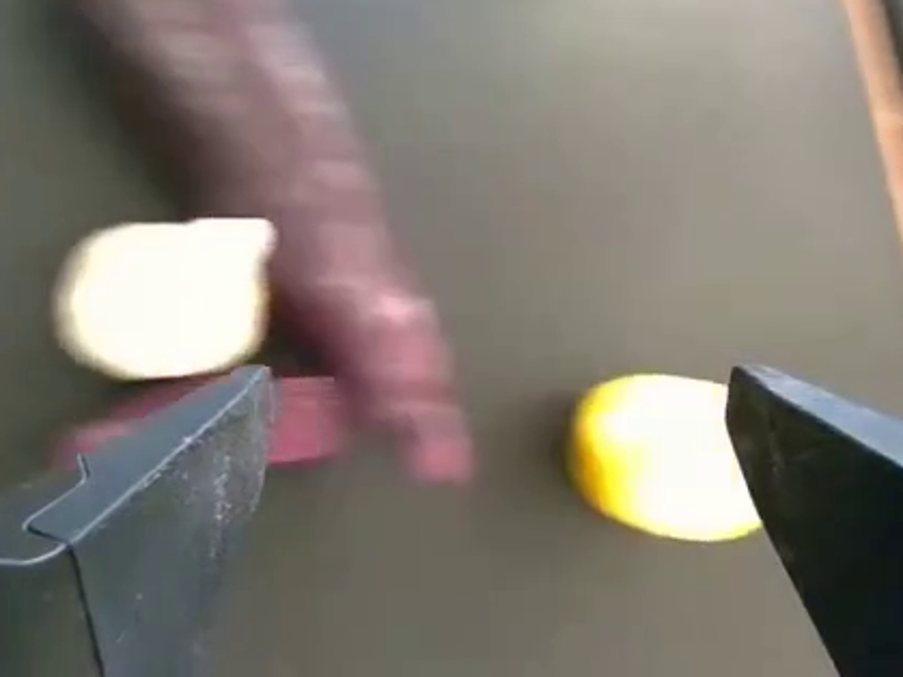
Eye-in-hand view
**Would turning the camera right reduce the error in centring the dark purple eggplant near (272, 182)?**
no

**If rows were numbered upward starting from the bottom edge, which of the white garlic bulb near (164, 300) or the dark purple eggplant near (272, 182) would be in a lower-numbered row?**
the white garlic bulb

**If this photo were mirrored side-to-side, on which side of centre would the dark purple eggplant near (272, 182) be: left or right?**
right

